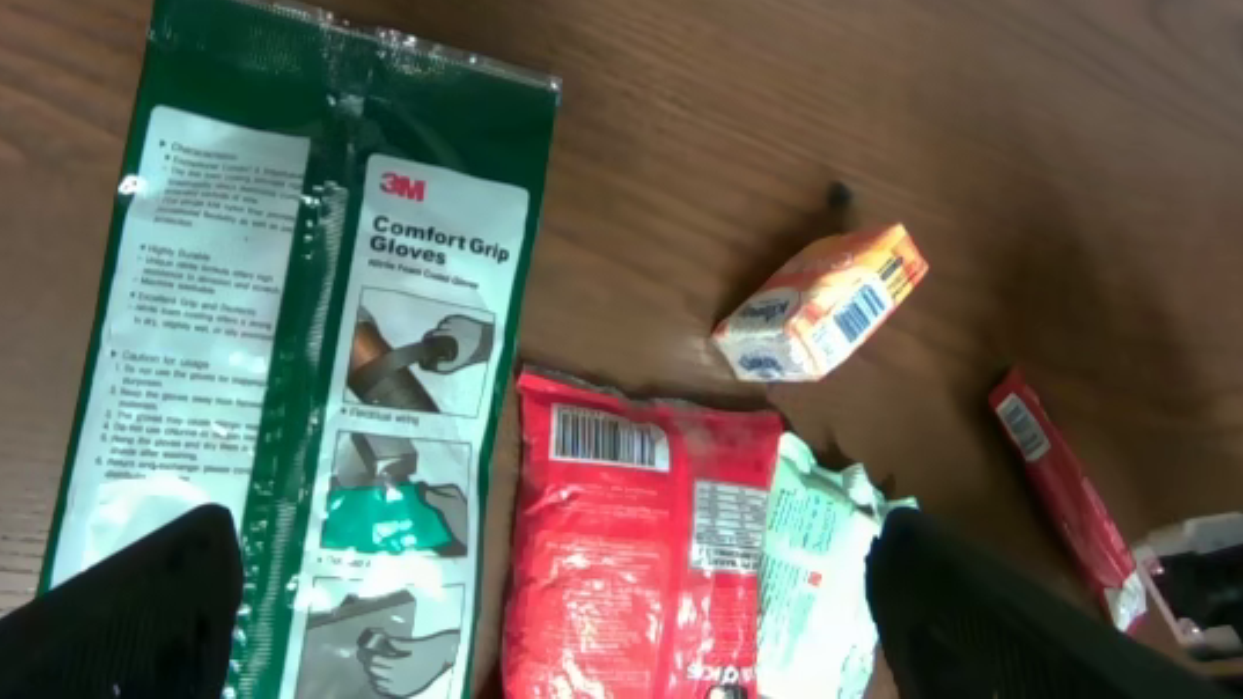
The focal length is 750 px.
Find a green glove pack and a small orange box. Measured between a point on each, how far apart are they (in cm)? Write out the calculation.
Green glove pack: pixel (329, 186), depth ~ 25.3 cm
Small orange box: pixel (834, 292), depth ~ 28.1 cm
Offset in the image plane ~ 18.4 cm
Depth offset = 28.1 - 25.3 = 2.8 cm
Straight-line distance = sqrt(offset in the image plane**2 + depth offset**2) = sqrt(18.4**2 + 2.8**2) = 18.6 cm
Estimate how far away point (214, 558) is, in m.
0.09
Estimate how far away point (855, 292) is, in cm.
28.3
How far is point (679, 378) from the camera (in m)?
0.31
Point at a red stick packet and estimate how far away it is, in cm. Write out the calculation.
Position in the image: (1056, 471)
Edges: (1003, 380), (1137, 618)
Span in the image = sqrt((1137 - 1003)**2 + (618 - 380)**2) = 273 px
Real span ~ 14.3 cm
Depth = focal length * real span / span in the image = 750 * 14.3 / 273 = 39.3 cm
